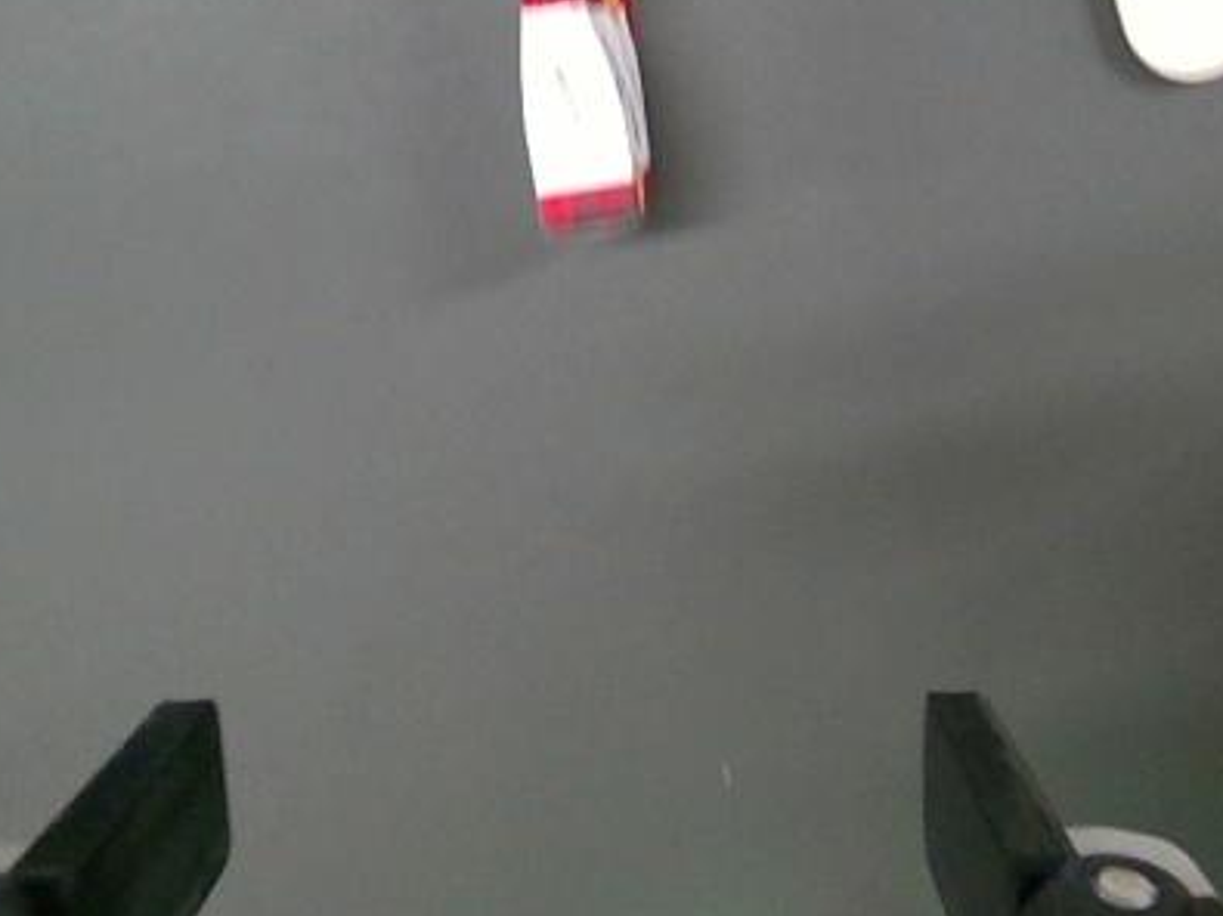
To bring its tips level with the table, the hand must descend 44.7cm.
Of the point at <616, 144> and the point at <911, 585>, the point at <911, 585> is lower.
